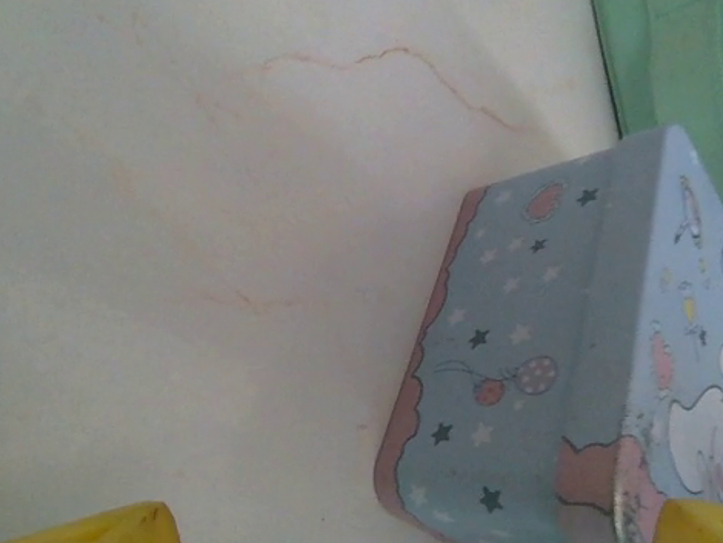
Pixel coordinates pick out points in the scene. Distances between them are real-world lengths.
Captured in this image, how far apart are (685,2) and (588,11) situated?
0.169 feet

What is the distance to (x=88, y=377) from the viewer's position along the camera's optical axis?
12.6cm

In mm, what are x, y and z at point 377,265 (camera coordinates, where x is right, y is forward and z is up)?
(5, 188, 2)

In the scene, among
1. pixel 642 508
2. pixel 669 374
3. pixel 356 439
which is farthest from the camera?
pixel 356 439

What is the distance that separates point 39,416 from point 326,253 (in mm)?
83

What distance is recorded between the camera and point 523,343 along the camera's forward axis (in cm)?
16.3

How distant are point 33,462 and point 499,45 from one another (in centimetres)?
22.9

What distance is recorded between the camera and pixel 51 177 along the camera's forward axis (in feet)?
0.42

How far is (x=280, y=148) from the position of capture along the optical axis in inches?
6.66

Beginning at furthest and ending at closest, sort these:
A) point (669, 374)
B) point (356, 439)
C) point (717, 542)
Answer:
point (356, 439), point (669, 374), point (717, 542)

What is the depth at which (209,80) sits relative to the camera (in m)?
0.16

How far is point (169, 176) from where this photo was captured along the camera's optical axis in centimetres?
14.6

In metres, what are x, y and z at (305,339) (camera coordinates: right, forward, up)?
(-0.015, 0.164, -0.018)

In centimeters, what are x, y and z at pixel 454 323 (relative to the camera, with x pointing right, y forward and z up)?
(2.9, 18.7, -1.6)

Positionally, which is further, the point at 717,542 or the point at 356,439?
the point at 356,439

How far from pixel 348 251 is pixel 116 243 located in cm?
6.7

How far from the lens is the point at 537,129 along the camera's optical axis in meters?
0.27

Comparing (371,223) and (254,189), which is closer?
(254,189)

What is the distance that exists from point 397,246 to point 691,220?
8.9cm

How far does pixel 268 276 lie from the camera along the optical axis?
160 millimetres

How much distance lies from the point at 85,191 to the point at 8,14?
3.7 cm

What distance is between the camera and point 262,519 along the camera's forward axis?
0.482ft

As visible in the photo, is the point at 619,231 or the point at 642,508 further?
the point at 619,231
